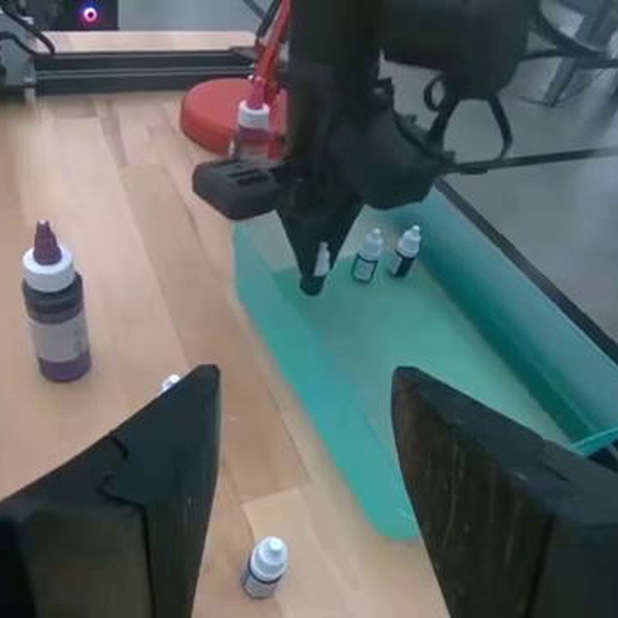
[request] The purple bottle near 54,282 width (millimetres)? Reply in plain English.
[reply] The physical width of the purple bottle near 54,282 comes out to 33 mm.
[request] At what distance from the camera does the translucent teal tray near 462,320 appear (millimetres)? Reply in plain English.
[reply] The distance from the camera to the translucent teal tray near 462,320 comes out to 465 mm.
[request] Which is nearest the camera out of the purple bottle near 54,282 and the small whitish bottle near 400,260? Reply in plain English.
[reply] Depth-wise, of the purple bottle near 54,282 and the small whitish bottle near 400,260, the nearer is the purple bottle.
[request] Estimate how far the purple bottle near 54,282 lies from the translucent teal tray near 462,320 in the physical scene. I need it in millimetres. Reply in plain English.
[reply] The 3D distance between the translucent teal tray near 462,320 and the purple bottle near 54,282 comes to 324 mm.
